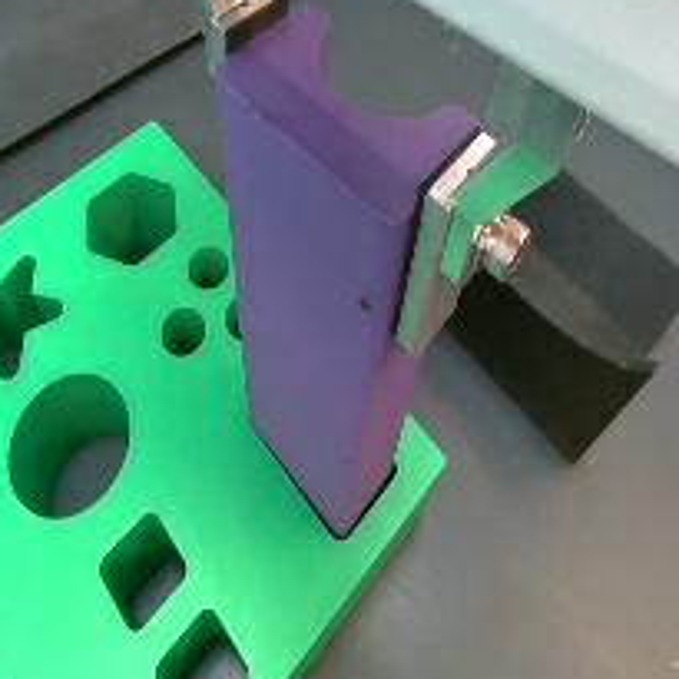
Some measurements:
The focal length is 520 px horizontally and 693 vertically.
The surface at 435,183 is how far from the camera?
About 11.0 cm.

Is the surface at 425,306 in excess of 30 cm from the lens? Yes or no?
No.

In this picture, how far from the camera is the surface at 611,180?
About 37.9 cm.

